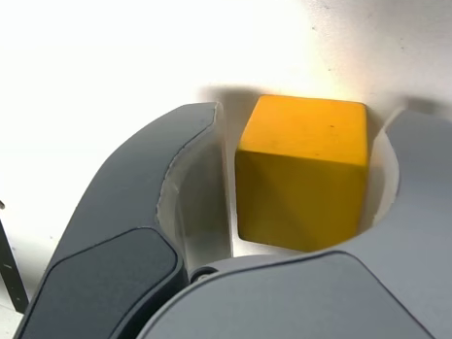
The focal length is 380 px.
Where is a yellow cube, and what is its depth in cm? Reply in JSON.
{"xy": [302, 151], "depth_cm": 11.6}
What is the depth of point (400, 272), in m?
0.059
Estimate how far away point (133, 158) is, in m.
0.094
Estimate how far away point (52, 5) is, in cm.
15.6
